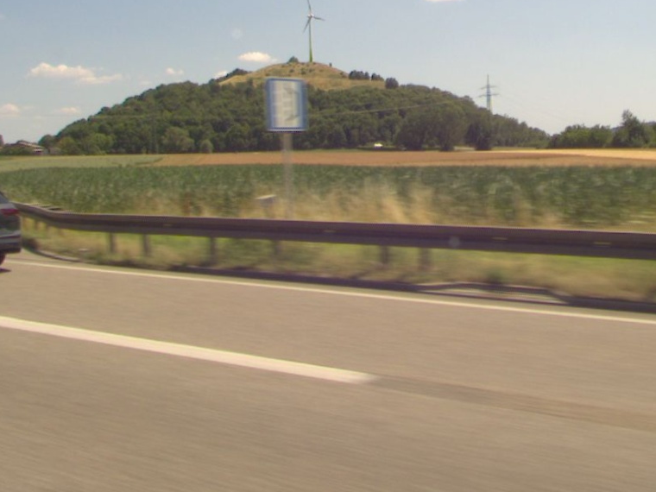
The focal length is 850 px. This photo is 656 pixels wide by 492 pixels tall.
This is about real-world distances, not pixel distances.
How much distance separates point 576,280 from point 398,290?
228 centimetres

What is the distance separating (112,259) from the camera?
14.8 metres

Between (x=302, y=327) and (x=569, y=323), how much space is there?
269cm

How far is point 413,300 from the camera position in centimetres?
1016

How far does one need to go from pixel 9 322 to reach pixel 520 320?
524cm

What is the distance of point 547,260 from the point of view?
38.7 ft

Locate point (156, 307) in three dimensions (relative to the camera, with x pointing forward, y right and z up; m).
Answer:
(9.87, -1.88, -0.65)

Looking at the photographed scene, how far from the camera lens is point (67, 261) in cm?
1506

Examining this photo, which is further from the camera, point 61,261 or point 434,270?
point 61,261

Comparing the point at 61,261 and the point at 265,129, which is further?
the point at 61,261

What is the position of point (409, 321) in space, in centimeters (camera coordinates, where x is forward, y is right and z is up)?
(883, 86, -74)

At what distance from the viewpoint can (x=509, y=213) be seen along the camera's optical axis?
20553 mm

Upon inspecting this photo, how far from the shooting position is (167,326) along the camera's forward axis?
8.74 metres

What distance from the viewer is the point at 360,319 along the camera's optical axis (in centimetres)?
892

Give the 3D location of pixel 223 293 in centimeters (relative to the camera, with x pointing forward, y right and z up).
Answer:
(1104, -129, -56)

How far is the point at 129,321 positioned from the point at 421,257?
4.38 metres

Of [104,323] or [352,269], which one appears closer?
[104,323]

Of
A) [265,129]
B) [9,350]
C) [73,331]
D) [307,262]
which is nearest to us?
[9,350]

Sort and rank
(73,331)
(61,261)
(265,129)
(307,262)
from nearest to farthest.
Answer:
(73,331), (307,262), (265,129), (61,261)

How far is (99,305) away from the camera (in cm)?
1012

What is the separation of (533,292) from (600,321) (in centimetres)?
181

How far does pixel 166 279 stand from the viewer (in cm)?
1248

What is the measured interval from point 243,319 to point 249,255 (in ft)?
14.4
